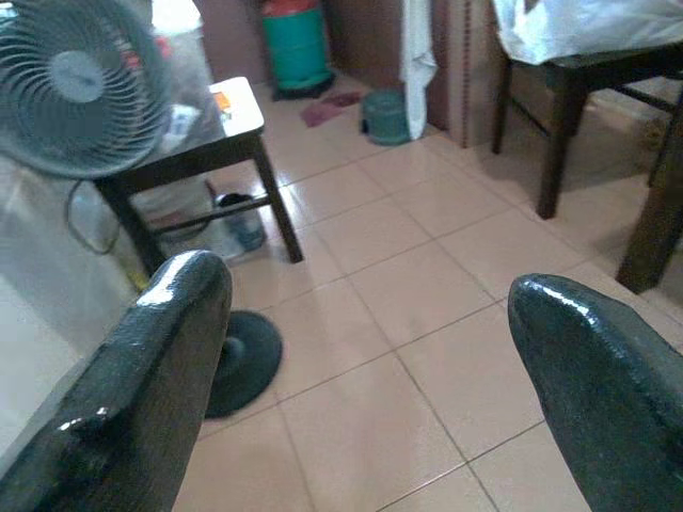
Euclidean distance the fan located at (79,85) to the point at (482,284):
88.9 centimetres
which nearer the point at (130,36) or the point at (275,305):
the point at (130,36)
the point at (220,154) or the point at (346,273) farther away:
the point at (346,273)
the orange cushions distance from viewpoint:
not in frame
